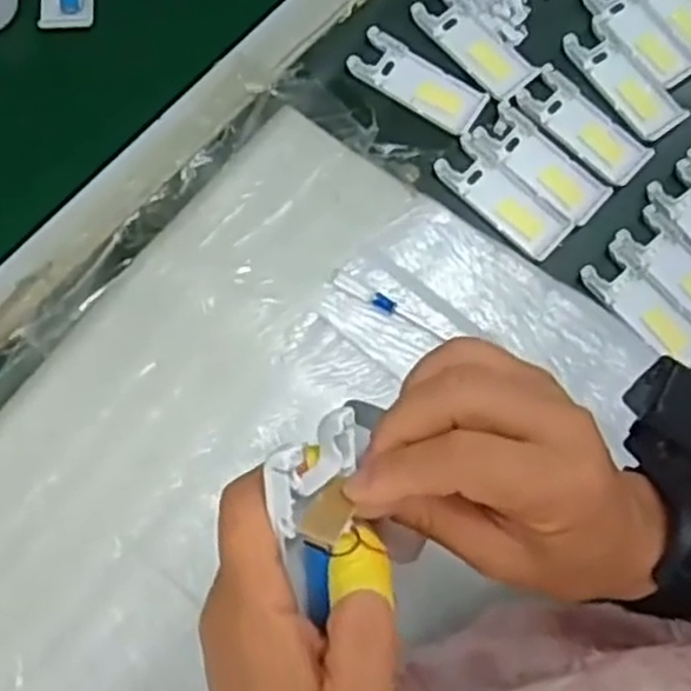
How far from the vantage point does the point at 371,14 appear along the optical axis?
2.049ft

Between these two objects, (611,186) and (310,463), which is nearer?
(310,463)

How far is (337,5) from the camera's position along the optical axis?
0.622 meters

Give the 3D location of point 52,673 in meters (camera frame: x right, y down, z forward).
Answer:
(-0.186, 0.208, 0.528)

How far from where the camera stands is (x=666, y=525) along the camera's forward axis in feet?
1.053

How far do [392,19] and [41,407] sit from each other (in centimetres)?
38.8

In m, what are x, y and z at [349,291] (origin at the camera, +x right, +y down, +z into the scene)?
(0.002, -0.038, 0.571)

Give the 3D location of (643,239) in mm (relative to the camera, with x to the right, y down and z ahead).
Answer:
(216, -77, 597)

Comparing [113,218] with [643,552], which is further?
[113,218]

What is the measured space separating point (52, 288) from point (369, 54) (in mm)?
293

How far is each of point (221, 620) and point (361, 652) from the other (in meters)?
0.049

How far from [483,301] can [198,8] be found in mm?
372

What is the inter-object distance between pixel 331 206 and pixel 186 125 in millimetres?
127

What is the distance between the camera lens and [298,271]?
0.572 m

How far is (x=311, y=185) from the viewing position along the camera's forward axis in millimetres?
587

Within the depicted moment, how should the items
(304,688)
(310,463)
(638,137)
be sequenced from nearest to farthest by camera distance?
(304,688) → (310,463) → (638,137)

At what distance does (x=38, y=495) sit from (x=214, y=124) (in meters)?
0.289

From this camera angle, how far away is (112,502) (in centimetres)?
55.3

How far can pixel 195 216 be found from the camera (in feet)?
1.893

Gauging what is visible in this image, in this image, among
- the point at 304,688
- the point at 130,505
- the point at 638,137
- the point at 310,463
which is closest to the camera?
the point at 304,688

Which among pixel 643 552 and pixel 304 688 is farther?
pixel 643 552

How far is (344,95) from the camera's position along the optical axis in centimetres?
61.1

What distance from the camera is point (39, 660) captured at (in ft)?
1.733
